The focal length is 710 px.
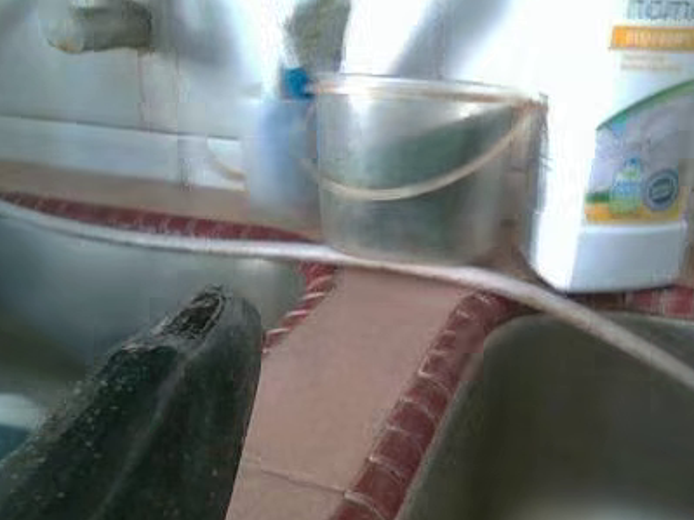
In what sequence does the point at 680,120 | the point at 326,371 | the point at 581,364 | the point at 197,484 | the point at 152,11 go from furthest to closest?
1. the point at 152,11
2. the point at 581,364
3. the point at 680,120
4. the point at 326,371
5. the point at 197,484

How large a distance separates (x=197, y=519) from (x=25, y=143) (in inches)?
22.18

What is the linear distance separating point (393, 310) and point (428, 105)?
0.322ft

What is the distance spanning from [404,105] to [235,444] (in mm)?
263

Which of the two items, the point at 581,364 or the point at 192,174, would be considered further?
the point at 192,174

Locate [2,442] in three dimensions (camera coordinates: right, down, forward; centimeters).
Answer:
(-18.8, 10.1, 40.2)

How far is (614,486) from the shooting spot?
37.2 cm

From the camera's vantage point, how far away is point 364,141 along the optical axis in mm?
341

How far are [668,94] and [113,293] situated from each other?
35.4 centimetres

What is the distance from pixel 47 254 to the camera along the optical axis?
1.580 feet

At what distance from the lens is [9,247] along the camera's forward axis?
493mm

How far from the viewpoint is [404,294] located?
34.8cm

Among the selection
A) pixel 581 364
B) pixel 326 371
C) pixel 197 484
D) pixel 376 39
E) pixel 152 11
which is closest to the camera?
pixel 197 484

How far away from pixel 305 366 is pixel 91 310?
249 mm

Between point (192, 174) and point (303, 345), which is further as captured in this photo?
point (192, 174)

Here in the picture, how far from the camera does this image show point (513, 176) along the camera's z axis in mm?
358

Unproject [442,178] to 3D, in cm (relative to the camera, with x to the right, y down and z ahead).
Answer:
(4.6, -3.9, 33.1)

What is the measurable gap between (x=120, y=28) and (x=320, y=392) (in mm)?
315

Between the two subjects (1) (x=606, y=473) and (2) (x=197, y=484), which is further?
(1) (x=606, y=473)

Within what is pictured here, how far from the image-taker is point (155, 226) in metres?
0.457

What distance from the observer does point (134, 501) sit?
63 mm

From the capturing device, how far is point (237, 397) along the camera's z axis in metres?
0.090

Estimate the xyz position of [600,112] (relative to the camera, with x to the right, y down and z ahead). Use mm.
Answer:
(115, -67, 309)
